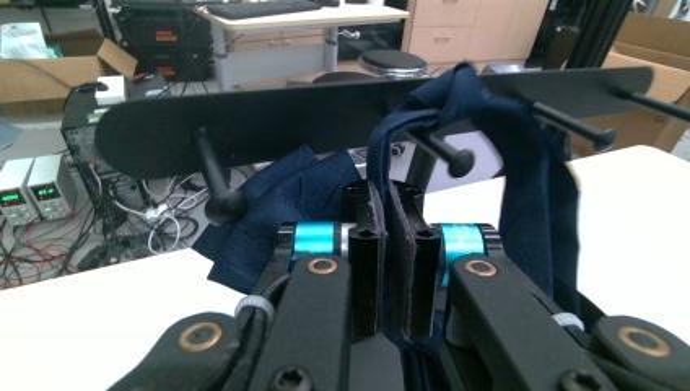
please estimate depth for the spot at pixel (310, 323)
Use a full sentence.
Answer: Seen from the camera, the spot at pixel (310, 323) lies at a depth of 0.2 ft.
Estimate the camera's range to the black rack at (269, 123). Use a full sentence.
Answer: The black rack at (269, 123) appears at a camera distance of 0.4 ft.
Now find how far the dark blue cloth at (534, 188) is from the black rack at (269, 123). Use a full sentence.
Answer: A string stretched from the black rack at (269, 123) to the dark blue cloth at (534, 188) would measure 0.3 ft.
I'm trying to tell which is farther from the camera, the spot at pixel (668, 36) or the dark blue cloth at (534, 188). Use a full sentence.
Answer: Given the spot at pixel (668, 36) and the dark blue cloth at (534, 188), the farther one from the lens is the spot at pixel (668, 36).
From where the camera sits, does the spot at pixel (205, 69) lie nearer than the spot at pixel (292, 43)?
Answer: no
Relative to the camera, is the spot at pixel (31, 224) farther off than the spot at pixel (375, 52)?
Answer: no
For this image, determine the depth of the spot at pixel (339, 189). Use a full sentence.
Answer: The estimated depth of the spot at pixel (339, 189) from the camera is 0.4 ft.
How far apart, point to point, are the spot at pixel (310, 323) and the spot at pixel (375, 52)? Use a full sentence.
Answer: The spot at pixel (310, 323) and the spot at pixel (375, 52) are 6.0 ft apart.
